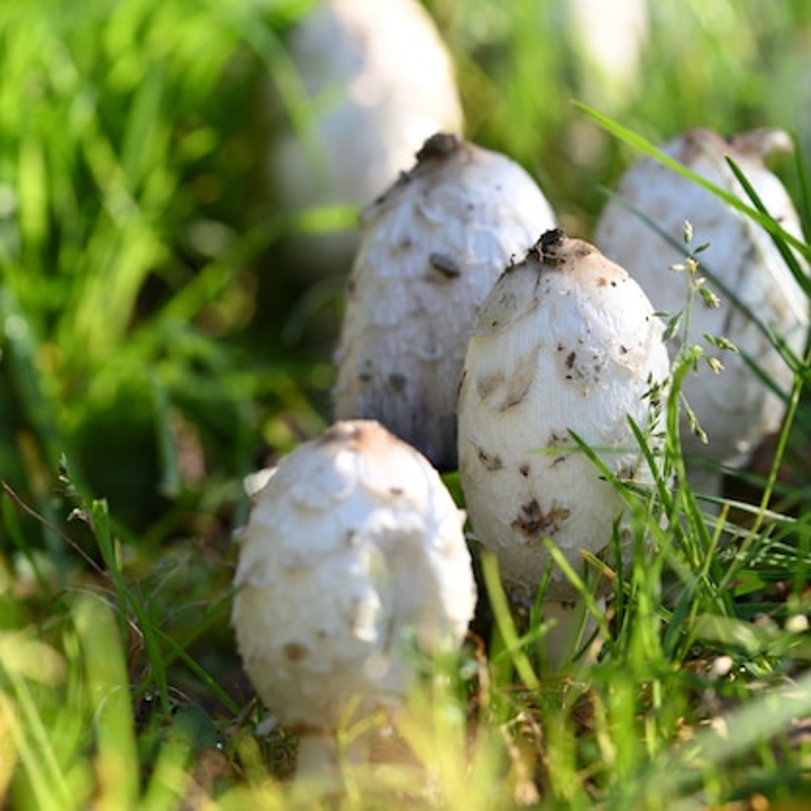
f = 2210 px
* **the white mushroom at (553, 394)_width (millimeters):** 42
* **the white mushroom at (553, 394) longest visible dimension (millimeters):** 93
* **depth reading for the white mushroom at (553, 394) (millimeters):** 482
